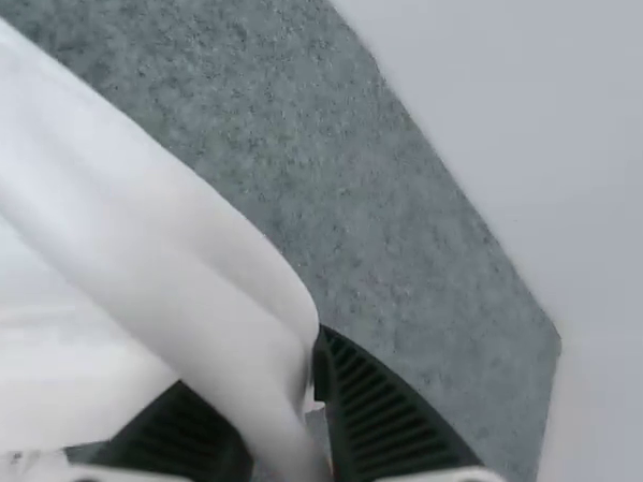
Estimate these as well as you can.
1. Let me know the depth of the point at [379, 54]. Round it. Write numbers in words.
Thirty-seven centimetres
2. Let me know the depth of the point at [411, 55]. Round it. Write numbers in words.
Thirty-seven centimetres
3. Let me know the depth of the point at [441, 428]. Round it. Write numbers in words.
Nine centimetres
